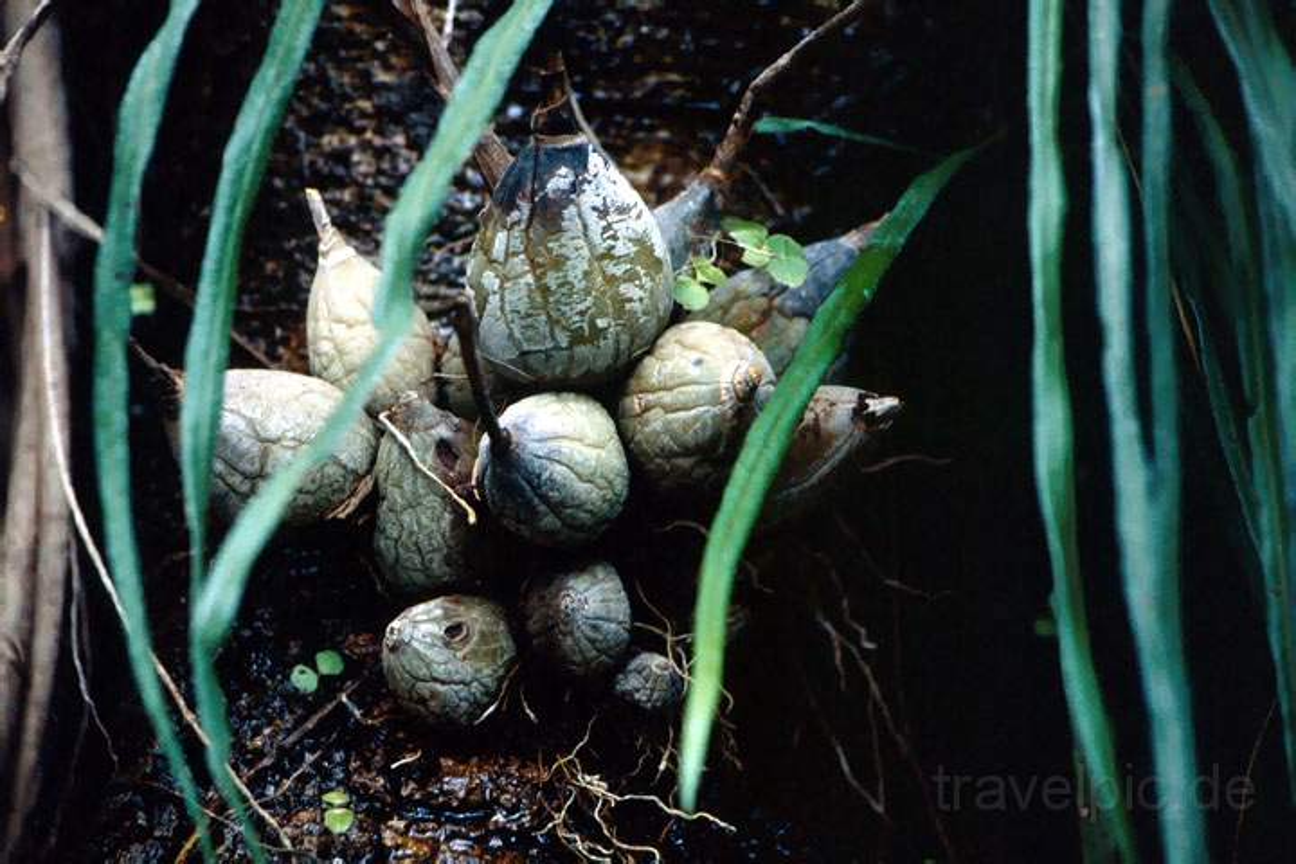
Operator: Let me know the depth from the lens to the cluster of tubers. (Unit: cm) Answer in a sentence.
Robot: The estimated depth of the cluster of tubers from the camera is 43.8 cm.
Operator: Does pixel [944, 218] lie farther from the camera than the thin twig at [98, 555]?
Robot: yep
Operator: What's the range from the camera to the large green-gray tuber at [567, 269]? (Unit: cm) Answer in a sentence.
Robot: From the lens, the large green-gray tuber at [567, 269] is about 43.6 cm away.
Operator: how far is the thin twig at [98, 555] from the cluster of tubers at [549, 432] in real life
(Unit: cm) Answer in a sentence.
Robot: Between the cluster of tubers at [549, 432] and the thin twig at [98, 555], the distance is 12.3 cm.
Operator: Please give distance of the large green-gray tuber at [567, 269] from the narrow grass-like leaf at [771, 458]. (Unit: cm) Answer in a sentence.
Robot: As the crow flies, the large green-gray tuber at [567, 269] to the narrow grass-like leaf at [771, 458] is 7.3 cm.
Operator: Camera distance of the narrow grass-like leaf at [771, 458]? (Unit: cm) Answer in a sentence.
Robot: The estimated depth of the narrow grass-like leaf at [771, 458] from the camera is 39.8 cm.
